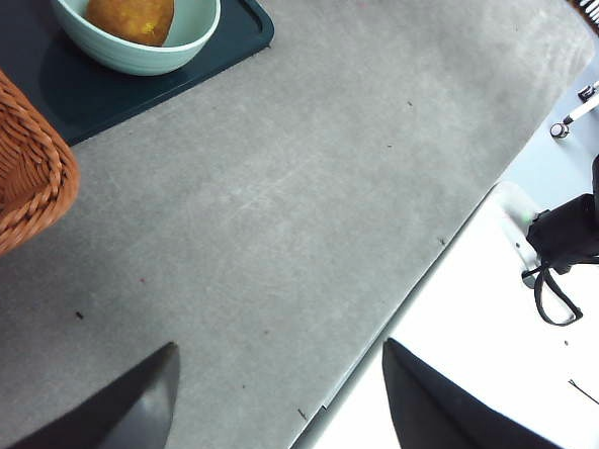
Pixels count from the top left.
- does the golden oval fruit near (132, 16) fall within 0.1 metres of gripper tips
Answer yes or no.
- No.
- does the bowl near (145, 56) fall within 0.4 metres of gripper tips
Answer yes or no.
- Yes.
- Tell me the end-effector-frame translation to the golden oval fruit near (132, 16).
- Left 0.107 metres; up 0.107 metres; forward 0.256 metres.
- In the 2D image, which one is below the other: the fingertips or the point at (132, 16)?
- The fingertips.
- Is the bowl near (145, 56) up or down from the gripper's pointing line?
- Up.
